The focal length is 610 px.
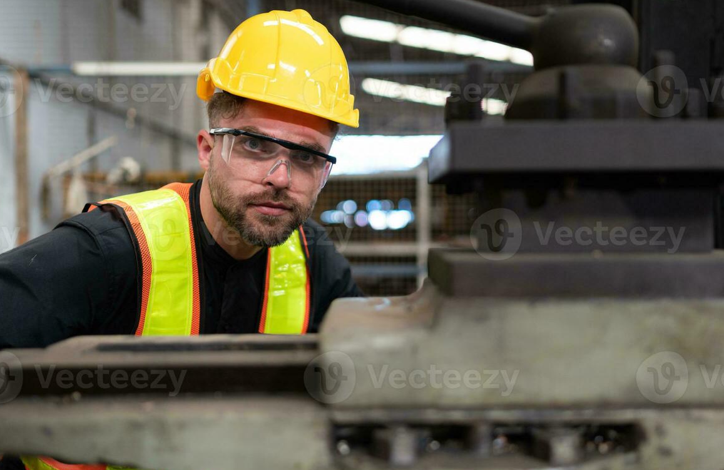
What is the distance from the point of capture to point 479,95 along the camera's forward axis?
0.84 m

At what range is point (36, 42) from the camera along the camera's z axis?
23.5 ft

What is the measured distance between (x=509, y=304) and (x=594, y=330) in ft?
0.36

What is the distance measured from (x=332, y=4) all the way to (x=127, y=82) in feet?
11.0

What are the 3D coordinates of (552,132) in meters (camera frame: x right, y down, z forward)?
(0.24, -0.13, 0.76)

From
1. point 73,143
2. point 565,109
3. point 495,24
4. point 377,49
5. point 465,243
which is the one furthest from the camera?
point 377,49

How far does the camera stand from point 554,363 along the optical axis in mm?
739

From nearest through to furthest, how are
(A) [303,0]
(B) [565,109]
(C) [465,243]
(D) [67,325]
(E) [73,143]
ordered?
(B) [565,109] → (D) [67,325] → (C) [465,243] → (E) [73,143] → (A) [303,0]

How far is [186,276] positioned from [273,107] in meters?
0.48

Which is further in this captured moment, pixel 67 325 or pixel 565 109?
pixel 67 325

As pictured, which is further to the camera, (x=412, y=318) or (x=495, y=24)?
(x=495, y=24)

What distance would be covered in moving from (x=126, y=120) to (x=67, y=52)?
1.98 m

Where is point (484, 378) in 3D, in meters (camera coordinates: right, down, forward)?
(0.15, 0.18, 0.74)

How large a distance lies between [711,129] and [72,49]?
27.9 feet

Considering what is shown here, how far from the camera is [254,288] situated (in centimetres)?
171

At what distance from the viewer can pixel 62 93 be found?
741 cm

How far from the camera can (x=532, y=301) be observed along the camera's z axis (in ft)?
2.45

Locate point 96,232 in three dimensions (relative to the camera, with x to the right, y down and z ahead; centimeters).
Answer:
(-63, 0, 148)

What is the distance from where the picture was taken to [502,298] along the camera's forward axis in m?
0.76

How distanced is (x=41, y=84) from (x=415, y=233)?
14.7 ft

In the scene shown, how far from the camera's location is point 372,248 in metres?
6.01

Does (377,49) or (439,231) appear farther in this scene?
(377,49)

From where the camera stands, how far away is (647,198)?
0.85m
